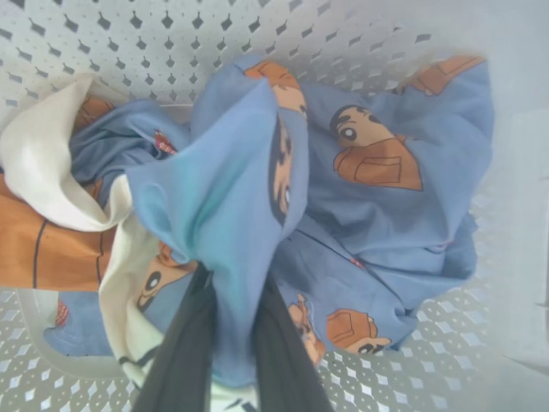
What is the distance between the camera and point (73, 294) (mm)?
Answer: 151 mm
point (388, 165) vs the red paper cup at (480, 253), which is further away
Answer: The camera can't see the red paper cup from here.
Locate any blue clothes and estimate the distance from the camera (mm).
Answer: (218, 188), 65 mm
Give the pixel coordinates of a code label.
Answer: This photo doesn't show any code label.
